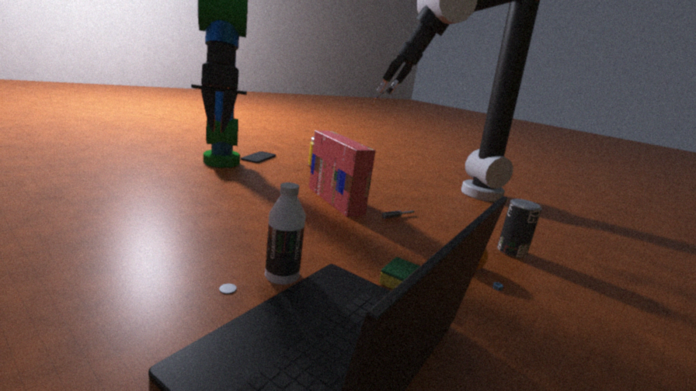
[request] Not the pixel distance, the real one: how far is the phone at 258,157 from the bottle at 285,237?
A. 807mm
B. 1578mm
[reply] A
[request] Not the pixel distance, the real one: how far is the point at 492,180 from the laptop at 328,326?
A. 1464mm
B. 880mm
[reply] B
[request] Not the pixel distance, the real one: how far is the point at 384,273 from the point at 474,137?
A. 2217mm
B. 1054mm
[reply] A
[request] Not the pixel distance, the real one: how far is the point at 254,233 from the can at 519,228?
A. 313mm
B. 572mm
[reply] B
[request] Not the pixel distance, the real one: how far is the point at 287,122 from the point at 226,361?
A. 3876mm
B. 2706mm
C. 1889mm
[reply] C
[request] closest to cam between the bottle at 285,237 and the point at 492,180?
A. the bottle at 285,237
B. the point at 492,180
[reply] A
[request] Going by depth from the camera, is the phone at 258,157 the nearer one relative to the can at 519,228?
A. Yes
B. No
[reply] B
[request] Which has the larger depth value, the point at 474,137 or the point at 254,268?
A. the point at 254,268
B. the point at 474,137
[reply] B
